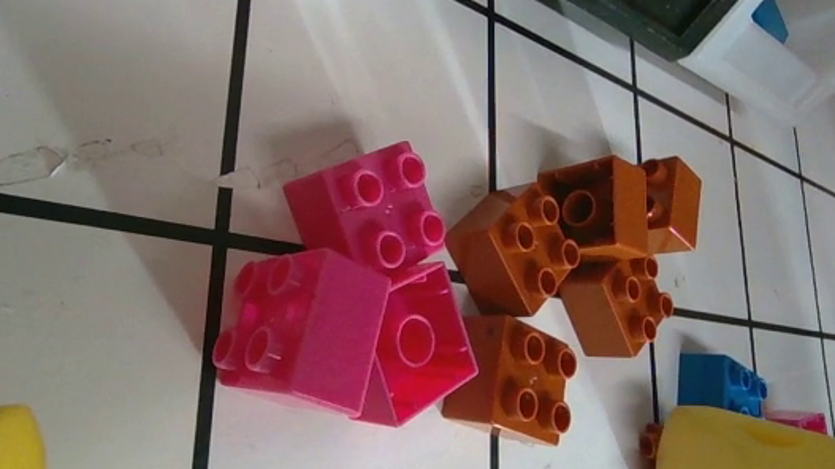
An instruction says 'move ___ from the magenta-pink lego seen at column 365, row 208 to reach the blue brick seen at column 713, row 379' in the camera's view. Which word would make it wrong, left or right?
left
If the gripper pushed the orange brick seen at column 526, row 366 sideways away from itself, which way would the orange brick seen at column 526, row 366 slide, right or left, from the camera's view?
right
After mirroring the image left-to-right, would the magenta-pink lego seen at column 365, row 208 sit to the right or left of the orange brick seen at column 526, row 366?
right
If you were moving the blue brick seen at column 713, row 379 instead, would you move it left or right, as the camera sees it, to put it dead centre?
left
